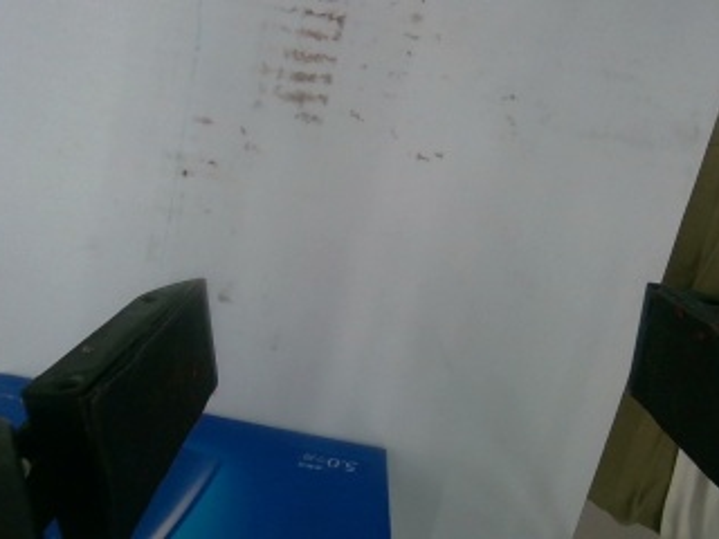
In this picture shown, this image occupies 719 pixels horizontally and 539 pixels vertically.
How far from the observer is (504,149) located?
29.3 cm

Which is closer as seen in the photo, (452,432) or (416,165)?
(416,165)

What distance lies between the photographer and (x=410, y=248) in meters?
0.30

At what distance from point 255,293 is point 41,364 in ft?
0.48

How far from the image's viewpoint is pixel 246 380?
1.028 feet

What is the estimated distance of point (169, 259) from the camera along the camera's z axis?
30.3 cm

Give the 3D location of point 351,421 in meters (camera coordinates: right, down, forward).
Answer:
(-0.005, 0.099, 0.317)

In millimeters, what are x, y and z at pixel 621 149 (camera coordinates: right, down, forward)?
(161, -74, 293)

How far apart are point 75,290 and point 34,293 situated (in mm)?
26

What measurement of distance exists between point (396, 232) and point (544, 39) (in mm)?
144

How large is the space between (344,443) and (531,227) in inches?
7.13

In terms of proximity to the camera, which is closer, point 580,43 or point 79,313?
point 580,43

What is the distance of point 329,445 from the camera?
30.8cm

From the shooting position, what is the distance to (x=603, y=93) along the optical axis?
0.29m

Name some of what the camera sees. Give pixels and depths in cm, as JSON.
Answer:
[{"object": "box", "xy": [279, 481], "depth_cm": 26.1}]

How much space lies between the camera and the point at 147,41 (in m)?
0.28

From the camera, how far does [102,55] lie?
28.7 centimetres
